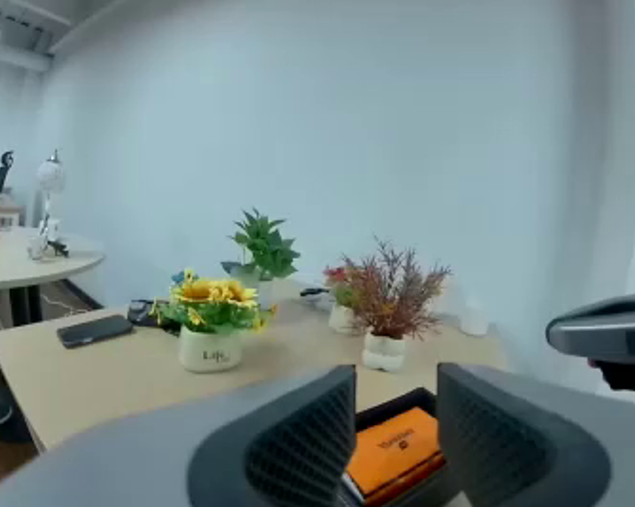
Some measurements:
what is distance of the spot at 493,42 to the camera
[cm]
80.5 cm.
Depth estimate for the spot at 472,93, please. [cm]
87.7 cm.
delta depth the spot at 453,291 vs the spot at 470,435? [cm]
91.4 cm.
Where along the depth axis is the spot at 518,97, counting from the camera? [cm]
80.1 cm.
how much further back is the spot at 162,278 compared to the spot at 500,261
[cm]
78.4 cm.
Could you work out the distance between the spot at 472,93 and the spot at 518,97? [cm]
17.9 cm.
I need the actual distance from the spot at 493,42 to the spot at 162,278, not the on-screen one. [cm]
204.4 cm.
